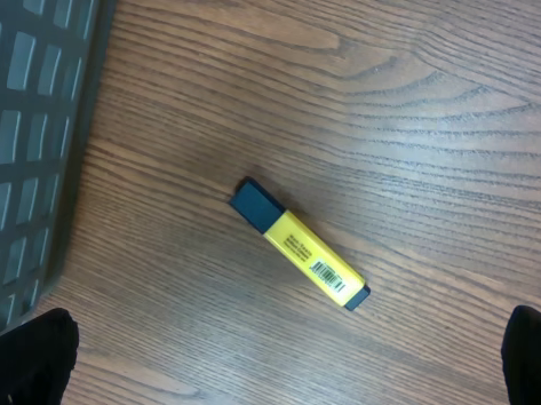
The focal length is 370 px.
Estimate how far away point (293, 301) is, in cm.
27.5
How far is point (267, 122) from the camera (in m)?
0.260
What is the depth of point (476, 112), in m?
0.246
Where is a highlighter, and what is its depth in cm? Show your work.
Location: (326, 269)
Edge pixels: (238, 188), (361, 301)
Apparent size = sqrt((361 - 238)^2 + (301 - 188)^2) = 167 px
Actual size: about 11.5 cm
Distance = focal length * actual size / apparent size = 370 * 11.5 / 167 = 25.5 cm
